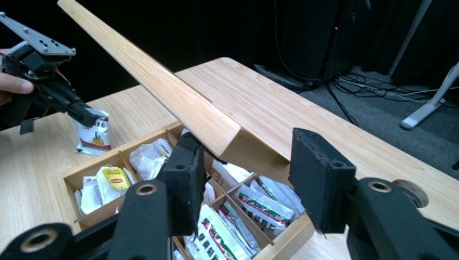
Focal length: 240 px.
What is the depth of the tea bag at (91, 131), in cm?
42.4
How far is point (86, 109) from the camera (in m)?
0.380
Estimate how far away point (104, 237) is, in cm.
6.2
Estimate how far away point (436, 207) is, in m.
0.336
